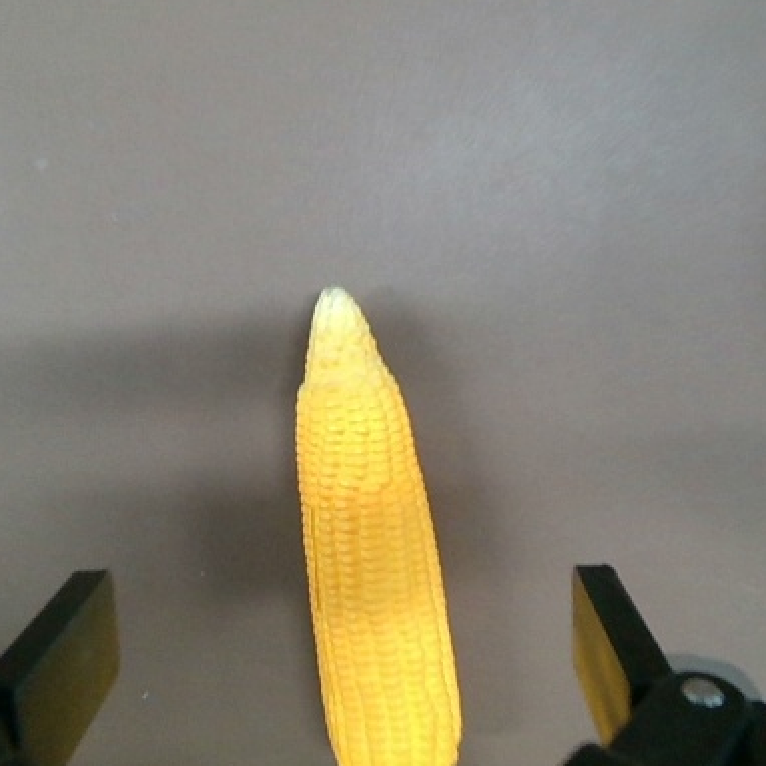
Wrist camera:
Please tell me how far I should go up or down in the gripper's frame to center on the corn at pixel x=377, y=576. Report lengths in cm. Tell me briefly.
Shift 4.3 centimeters down.

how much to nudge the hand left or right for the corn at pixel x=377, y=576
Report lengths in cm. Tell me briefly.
0.5 centimeters right or so.

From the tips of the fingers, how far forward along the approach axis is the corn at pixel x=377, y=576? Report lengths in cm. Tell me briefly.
8.9 centimeters ahead.

